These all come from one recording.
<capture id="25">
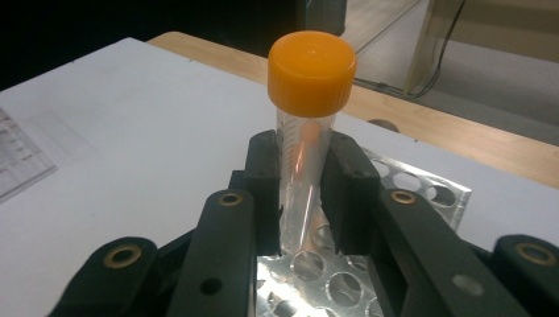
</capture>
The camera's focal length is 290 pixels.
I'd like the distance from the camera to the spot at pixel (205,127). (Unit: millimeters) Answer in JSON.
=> {"value_mm": 380}
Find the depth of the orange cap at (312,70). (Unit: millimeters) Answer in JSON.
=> {"value_mm": 56}
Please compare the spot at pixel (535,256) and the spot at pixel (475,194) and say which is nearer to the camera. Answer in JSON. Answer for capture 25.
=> {"value": "spot at pixel (535,256)"}
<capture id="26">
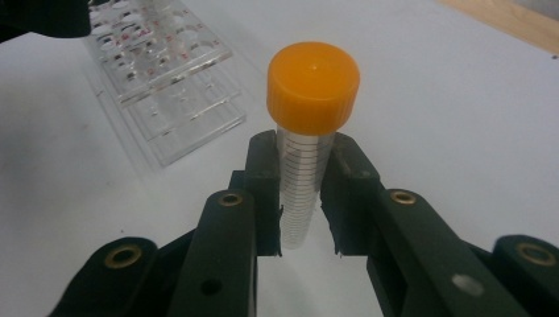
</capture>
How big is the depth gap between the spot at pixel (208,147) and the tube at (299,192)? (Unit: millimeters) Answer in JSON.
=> {"value_mm": 145}
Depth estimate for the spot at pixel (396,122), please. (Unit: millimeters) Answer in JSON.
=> {"value_mm": 242}
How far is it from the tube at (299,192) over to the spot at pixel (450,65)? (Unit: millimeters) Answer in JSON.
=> {"value_mm": 264}
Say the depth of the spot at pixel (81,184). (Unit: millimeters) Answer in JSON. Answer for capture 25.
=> {"value_mm": 323}
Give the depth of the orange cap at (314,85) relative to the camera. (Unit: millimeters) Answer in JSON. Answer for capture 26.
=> {"value_mm": 57}
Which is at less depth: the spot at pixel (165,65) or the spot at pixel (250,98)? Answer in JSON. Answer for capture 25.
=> {"value": "spot at pixel (250,98)"}
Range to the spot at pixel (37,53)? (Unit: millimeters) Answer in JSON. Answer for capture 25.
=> {"value_mm": 779}
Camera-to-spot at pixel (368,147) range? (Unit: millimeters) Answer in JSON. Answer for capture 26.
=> {"value_mm": 229}
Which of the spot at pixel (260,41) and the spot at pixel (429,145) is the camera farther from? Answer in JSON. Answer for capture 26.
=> {"value": "spot at pixel (260,41)"}
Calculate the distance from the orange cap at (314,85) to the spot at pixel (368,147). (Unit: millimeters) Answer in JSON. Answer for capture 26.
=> {"value_mm": 184}
